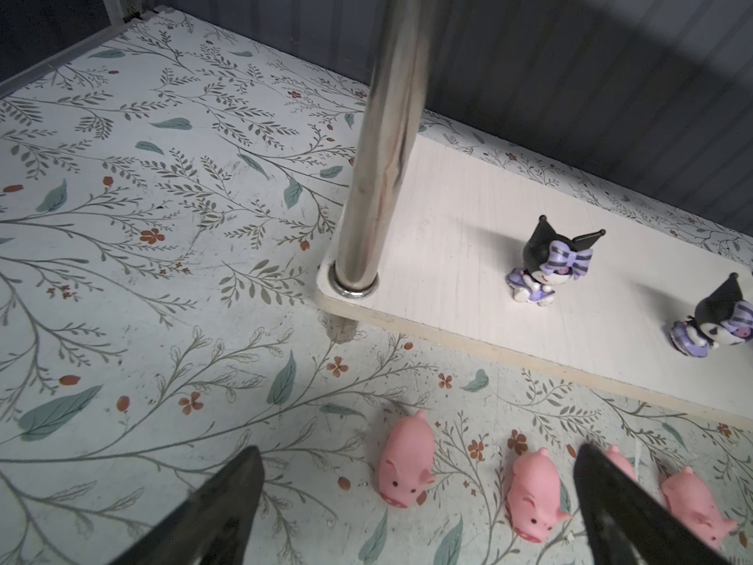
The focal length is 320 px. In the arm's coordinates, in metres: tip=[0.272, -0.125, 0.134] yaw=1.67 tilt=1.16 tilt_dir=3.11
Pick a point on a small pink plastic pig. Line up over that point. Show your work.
Small pink plastic pig: pixel (406, 460)
Spot straight below the gripper: (351, 510)
Gap right in the image: about 0.026 m
Gap up in the image: about 0.021 m
Image right, in the arm's axes = (cos(yaw), sin(yaw)) = (cos(1.67), sin(1.67)) = (-0.099, 0.995)
Image up, in the arm's axes = (-sin(yaw), cos(yaw)) = (-0.995, -0.099)
Move = gap right * image right + gap up * image up = 0.026 * (-0.099, 0.995) + 0.021 * (-0.995, -0.099) = (-0.023, 0.024) m
Target = tip + move = (0.272, -0.125) + (-0.023, 0.024) = (0.249, -0.101) m
Length of the move = sqrt((-0.023)^2 + 0.024^2) = 0.033 m
Already lined up (within 0.02 m)? 0.033 >= 0.02, so no
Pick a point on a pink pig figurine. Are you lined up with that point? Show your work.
Pink pig figurine: pixel (689, 497)
Spot straight below the gripper: (351, 510)
Gap right in the image: about 0.248 m
Gap up in the image: about 0.010 m
Image right, in the arm's axes = (cos(yaw), sin(yaw)) = (cos(1.67), sin(1.67)) = (-0.099, 0.995)
Image up, in the arm's axes = (-sin(yaw), cos(yaw)) = (-0.995, -0.099)
Move = gap right * image right + gap up * image up = 0.248 * (-0.099, 0.995) + 0.010 * (-0.995, -0.099) = (-0.035, 0.246) m
Target = tip + move = (0.272, -0.125) + (-0.035, 0.246) = (0.237, 0.121) m
Length of the move = sqrt((-0.035)^2 + 0.246^2) = 0.248 m
Lined up (within 0.02 m)? 0.248 >= 0.02, so no
